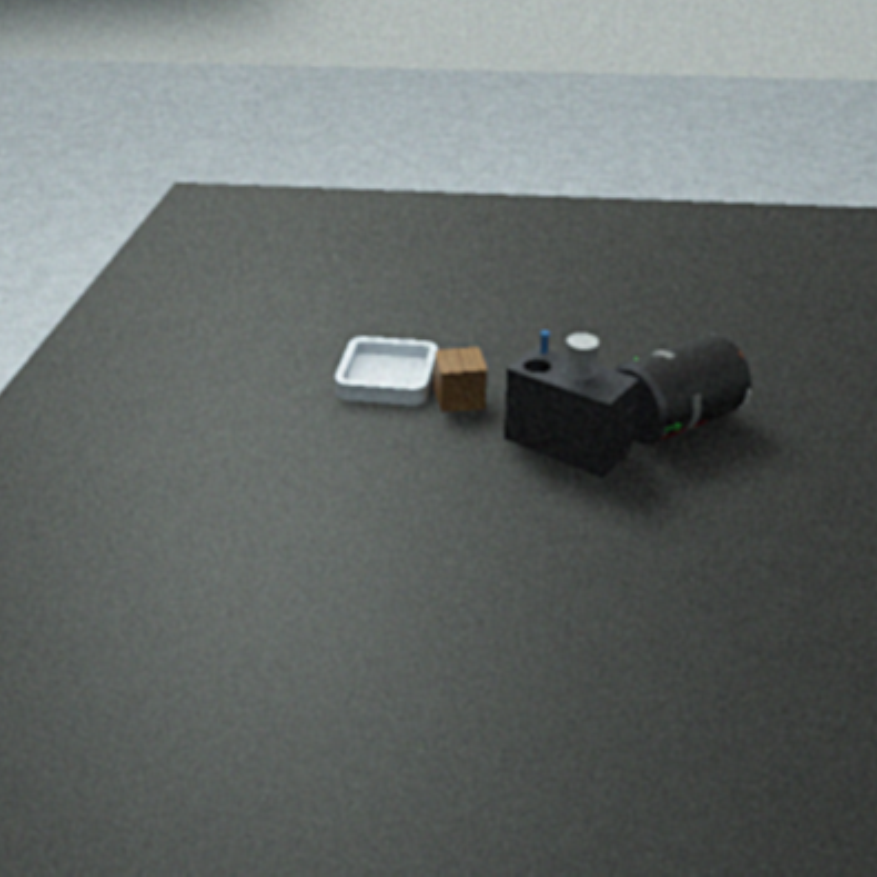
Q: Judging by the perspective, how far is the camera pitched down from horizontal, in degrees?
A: 33
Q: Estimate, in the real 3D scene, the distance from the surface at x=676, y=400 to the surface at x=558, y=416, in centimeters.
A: 10
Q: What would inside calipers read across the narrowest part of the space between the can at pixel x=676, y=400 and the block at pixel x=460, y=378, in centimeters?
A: 11
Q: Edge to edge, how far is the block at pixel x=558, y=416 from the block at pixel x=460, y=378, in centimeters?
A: 4
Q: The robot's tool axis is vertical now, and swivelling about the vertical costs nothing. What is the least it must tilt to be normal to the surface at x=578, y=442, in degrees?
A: 90
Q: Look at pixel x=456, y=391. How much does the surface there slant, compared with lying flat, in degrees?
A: 90
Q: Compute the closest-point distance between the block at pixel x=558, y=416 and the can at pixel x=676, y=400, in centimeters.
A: 1
